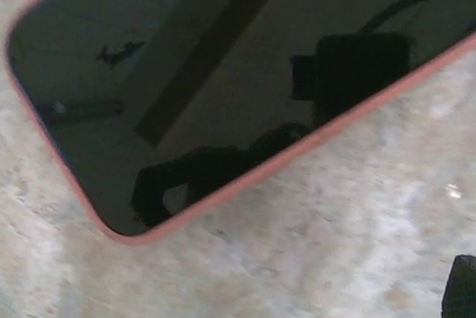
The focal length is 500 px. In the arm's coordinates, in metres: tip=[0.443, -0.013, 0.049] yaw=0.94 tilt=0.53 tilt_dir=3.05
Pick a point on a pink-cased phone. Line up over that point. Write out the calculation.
Pink-cased phone: at (303, 23)
Going straight down, the gripper lands at: (251, 228)
Error right in the picture ≈ 0.015 m
Error up in the picture ≈ 0.053 m
Picture right, in the arm's axes = (cos(yaw), sin(yaw)) = (cos(0.94), sin(0.94)) = (0.590, 0.808)
Picture up, in the arm's axes = (-sin(yaw), cos(yaw)) = (-0.808, 0.590)
Move = error right × picture right + error up × picture up = 0.015 × (0.590, 0.808) + 0.053 × (-0.808, 0.590) = (-0.034, 0.043) m
Target = tip + move = (0.443, -0.013) + (-0.034, 0.043) = (0.409, 0.030) m
Length of the move = √((-0.034)² + 0.043²) = 0.055 m
Lined up to begin with (within 0.02 m)? 0.055 ≥ 0.02, so no
